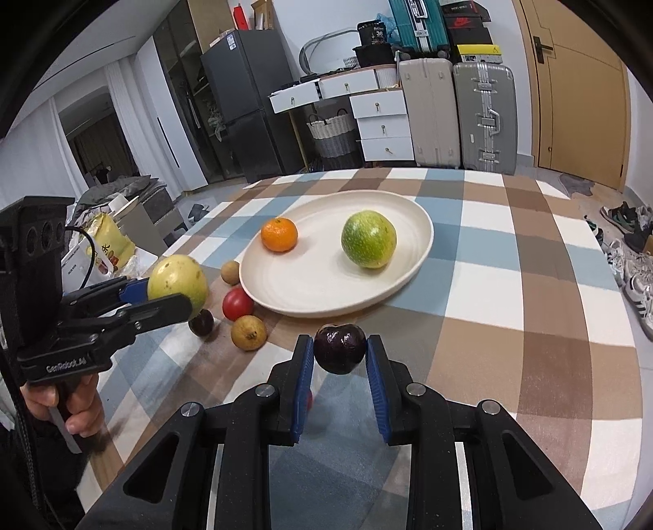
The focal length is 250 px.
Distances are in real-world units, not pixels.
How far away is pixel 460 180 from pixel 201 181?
3.481 m

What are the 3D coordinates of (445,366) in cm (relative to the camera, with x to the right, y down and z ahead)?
(7.5, 6.0, 15.8)

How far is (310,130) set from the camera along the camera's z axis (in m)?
1.749

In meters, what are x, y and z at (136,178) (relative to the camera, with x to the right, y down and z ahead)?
(-1.524, -0.775, 1.299)

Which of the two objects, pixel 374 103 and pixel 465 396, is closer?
pixel 465 396

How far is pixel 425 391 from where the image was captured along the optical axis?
74 mm

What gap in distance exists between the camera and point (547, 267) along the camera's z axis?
0.616 ft

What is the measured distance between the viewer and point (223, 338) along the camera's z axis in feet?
0.747

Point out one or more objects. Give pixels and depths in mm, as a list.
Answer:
- red fruit (238, 304): 226 mm
- mandarin (280, 235): 287 mm
- yellowish fruit (248, 332): 195 mm
- dark purple plum (340, 349): 121 mm
- plate (286, 294): 249 mm
- green citrus fruit (368, 239): 209 mm

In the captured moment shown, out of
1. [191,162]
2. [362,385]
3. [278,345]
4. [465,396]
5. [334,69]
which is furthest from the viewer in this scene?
[191,162]

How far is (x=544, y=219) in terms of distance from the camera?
238 millimetres

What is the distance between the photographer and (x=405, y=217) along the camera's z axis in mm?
282

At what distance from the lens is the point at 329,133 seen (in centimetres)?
168.5

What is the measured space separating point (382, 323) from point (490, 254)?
0.454ft

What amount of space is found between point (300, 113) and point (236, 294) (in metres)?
2.143

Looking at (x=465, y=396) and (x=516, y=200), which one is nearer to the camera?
(x=465, y=396)

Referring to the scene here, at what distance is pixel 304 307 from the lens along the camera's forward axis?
0.230 meters

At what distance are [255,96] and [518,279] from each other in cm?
225.2
